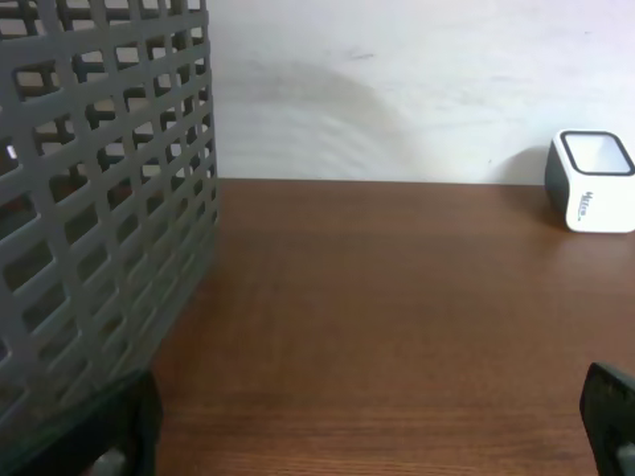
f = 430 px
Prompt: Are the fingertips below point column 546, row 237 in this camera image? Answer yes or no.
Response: yes

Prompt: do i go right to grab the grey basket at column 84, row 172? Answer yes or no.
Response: no

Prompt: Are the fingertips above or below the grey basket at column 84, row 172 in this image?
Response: below

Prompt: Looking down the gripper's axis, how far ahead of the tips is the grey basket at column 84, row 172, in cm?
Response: 14.0 centimetres

